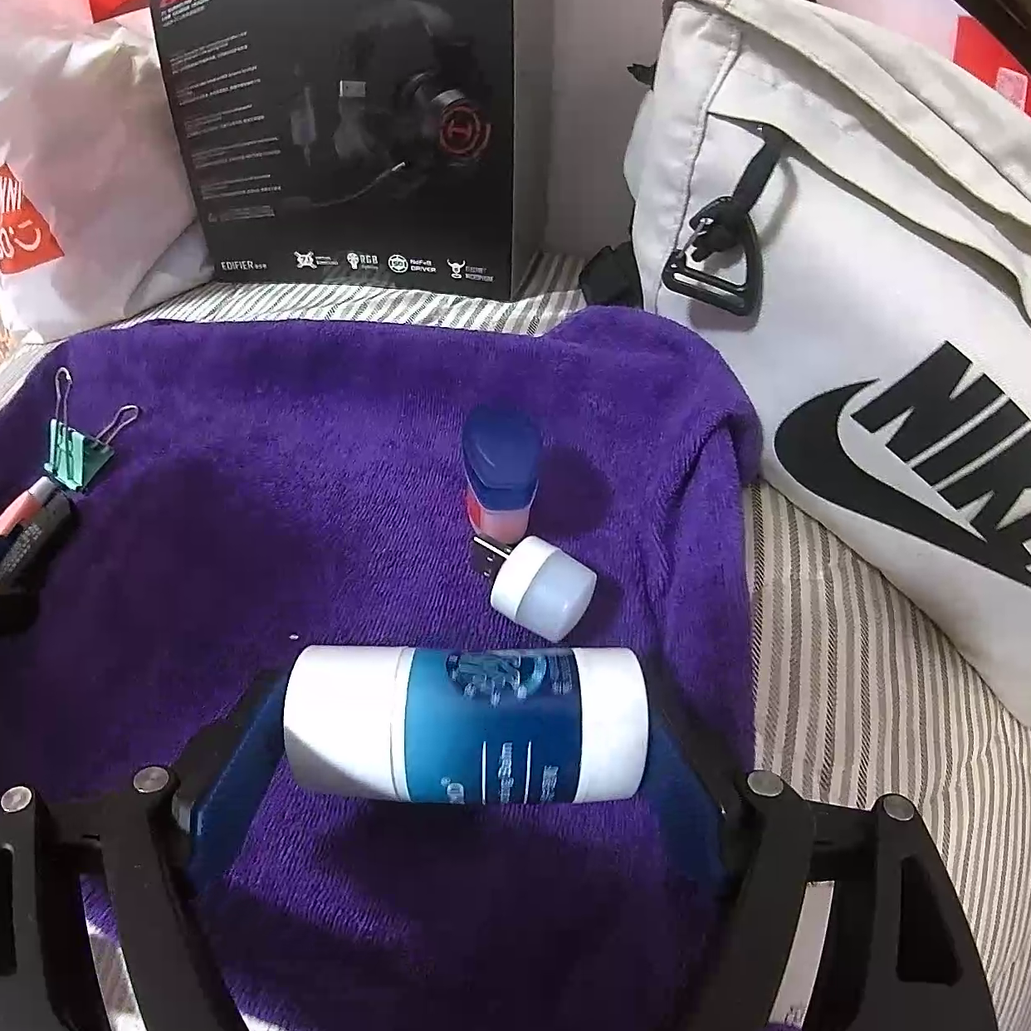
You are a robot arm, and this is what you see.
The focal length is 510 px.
Because of the towel at (280, 500), which side of the frame is the safe lane, right or left?

Right.

With the camera held level facing north, which way from centre lies the towel at (280, 500), east or west?

West.

